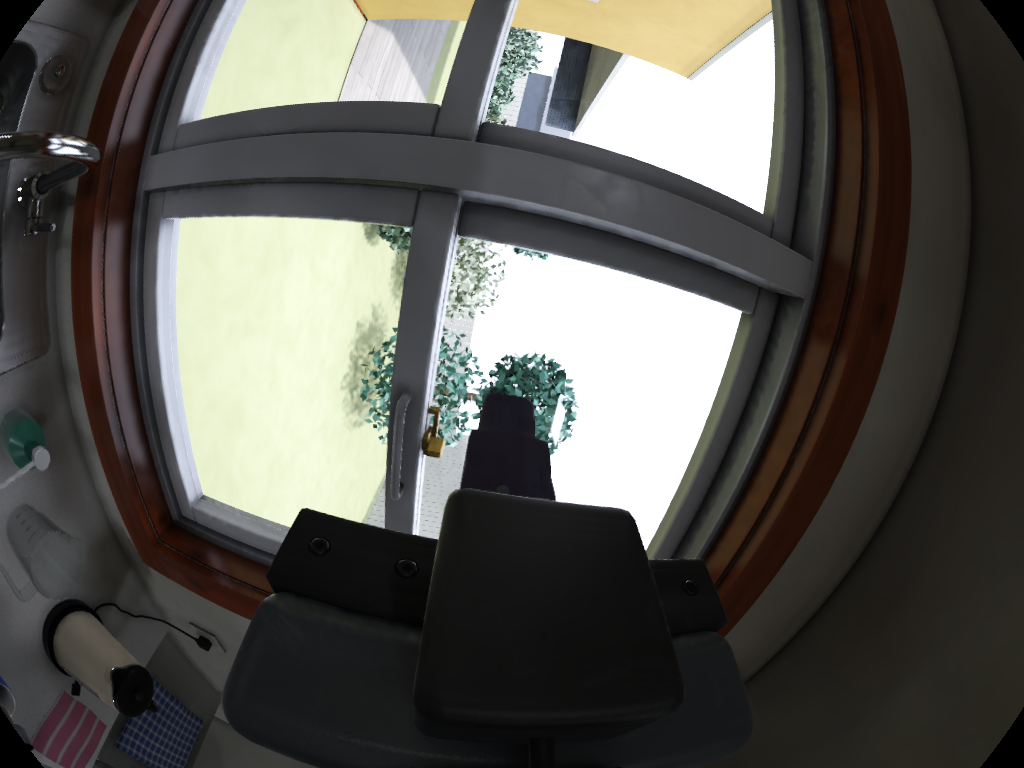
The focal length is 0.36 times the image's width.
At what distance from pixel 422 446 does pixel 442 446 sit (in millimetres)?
23

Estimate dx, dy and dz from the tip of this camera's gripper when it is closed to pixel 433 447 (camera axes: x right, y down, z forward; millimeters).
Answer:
(-84, 55, 241)

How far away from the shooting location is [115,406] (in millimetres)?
306

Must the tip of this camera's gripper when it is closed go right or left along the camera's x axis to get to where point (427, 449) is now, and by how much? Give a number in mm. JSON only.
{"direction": "left", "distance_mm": 90}

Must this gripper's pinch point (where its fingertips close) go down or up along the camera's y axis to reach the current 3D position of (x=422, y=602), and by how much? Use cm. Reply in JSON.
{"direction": "down", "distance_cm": 2.2}

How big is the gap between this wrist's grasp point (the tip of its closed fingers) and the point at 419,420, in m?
0.25

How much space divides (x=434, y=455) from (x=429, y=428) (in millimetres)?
52

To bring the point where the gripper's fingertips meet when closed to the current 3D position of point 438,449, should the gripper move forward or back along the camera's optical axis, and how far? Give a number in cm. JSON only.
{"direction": "forward", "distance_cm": 23.9}

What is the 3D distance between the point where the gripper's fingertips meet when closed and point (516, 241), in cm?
26.6

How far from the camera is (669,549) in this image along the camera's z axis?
520 millimetres

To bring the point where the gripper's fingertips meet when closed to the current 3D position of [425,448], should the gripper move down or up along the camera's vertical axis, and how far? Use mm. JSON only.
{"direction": "down", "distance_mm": 58}

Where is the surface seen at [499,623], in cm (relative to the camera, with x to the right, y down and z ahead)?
(-0.1, 2.7, 3.5)

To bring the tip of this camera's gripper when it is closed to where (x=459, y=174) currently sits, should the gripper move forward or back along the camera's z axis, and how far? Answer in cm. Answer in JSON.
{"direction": "forward", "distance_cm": 13.9}

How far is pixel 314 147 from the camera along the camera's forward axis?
276 millimetres

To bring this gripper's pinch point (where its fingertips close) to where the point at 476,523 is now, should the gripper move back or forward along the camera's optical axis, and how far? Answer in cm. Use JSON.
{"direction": "back", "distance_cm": 10.9}

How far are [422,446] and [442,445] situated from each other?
0.02 meters

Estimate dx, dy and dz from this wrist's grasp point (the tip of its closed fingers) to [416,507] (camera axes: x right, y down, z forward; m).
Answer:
(-0.122, 0.145, 0.291)

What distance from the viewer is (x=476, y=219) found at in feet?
1.17

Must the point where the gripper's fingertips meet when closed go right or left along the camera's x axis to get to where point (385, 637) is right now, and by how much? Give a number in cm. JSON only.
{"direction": "left", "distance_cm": 1.7}

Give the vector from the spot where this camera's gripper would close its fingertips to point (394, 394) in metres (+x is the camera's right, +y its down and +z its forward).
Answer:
(-0.123, -0.005, 0.221)
